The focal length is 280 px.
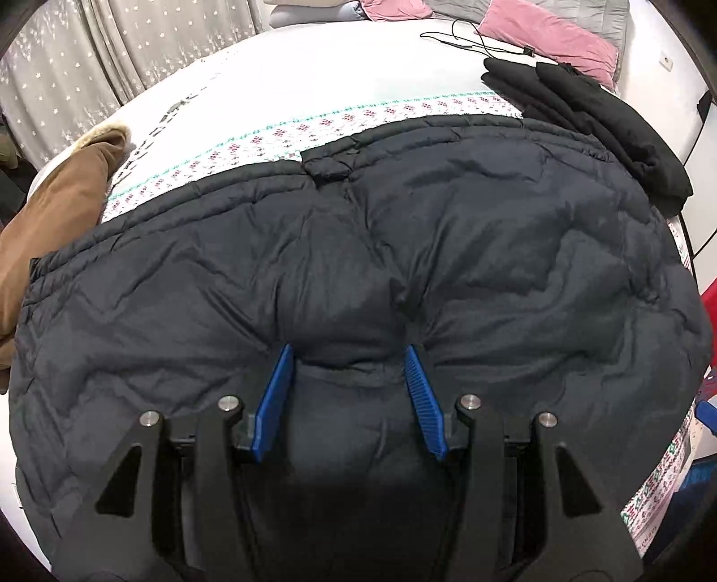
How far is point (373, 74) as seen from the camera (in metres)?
0.360

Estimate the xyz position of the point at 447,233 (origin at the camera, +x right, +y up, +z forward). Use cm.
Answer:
(4.7, 2.4, 12.4)

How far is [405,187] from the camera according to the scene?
5.88 inches

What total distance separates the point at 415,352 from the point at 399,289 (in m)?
0.030

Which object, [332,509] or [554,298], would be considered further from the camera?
[554,298]

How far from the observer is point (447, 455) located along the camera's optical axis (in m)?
0.057

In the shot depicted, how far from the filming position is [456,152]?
15.4cm

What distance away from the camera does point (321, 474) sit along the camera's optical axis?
3.16 inches

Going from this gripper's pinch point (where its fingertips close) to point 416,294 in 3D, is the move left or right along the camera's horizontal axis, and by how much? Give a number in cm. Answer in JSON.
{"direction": "right", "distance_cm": 3.0}

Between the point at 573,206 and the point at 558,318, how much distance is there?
0.261 ft

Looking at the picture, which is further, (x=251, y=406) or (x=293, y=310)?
(x=293, y=310)

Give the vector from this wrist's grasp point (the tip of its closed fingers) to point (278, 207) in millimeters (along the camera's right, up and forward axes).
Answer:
(-41, 79, 26)

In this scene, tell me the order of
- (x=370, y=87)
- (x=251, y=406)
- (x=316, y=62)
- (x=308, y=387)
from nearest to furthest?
1. (x=251, y=406)
2. (x=308, y=387)
3. (x=370, y=87)
4. (x=316, y=62)

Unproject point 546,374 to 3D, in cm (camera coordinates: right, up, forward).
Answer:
(9.0, -4.2, 9.7)

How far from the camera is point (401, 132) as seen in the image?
0.188 metres

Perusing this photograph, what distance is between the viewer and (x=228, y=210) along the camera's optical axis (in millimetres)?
159

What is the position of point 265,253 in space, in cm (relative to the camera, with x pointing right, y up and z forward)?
(-4.2, 1.5, 13.6)

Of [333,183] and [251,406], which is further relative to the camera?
[333,183]

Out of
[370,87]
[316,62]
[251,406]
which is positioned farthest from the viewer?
[316,62]

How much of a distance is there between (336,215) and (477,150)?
0.104 m

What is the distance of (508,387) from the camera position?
9.2 cm

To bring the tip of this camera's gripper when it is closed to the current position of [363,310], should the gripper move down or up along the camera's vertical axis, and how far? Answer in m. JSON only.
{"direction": "up", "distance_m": 0.023}

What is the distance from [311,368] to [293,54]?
2.431 feet

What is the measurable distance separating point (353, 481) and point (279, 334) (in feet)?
0.226

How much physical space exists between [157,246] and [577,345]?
0.240 m

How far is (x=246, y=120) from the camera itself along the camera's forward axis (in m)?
0.304

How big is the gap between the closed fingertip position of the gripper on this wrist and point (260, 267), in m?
0.060
